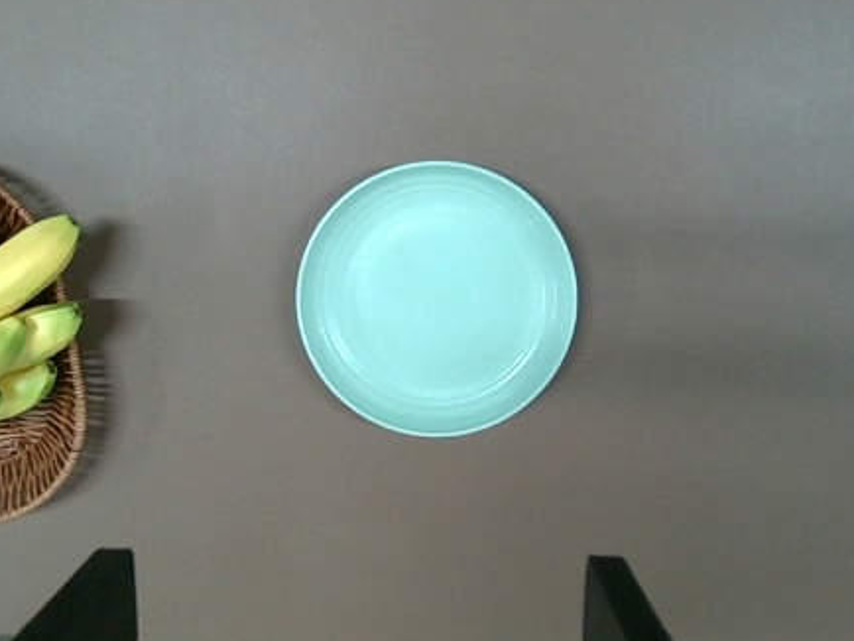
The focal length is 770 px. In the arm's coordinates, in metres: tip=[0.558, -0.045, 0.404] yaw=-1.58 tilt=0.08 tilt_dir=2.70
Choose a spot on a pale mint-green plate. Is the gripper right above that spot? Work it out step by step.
Pale mint-green plate: at (435, 274)
Where the gripper would land: (413, 308)
Gap right in the image: about 0.017 m
Gap up in the image: about 0.025 m
Image right, in the arm's axes = (cos(yaw), sin(yaw)) = (cos(-1.58), sin(-1.58)) = (-0.009, -1.000)
Image up, in the arm's axes = (-sin(yaw), cos(yaw)) = (1.000, -0.009)
Move = gap right * image right + gap up * image up = 0.017 * (-0.009, -1.000) + 0.025 * (1.000, -0.009) = (0.025, -0.017) m
New position = tip + move = (0.558, -0.045) + (0.025, -0.017) = (0.583, -0.062) m
Distance to move = sqrt(0.025^2 + (-0.017)^2) = 0.030 m
Lined up (within 0.02 m)? 0.030 >= 0.02, so no
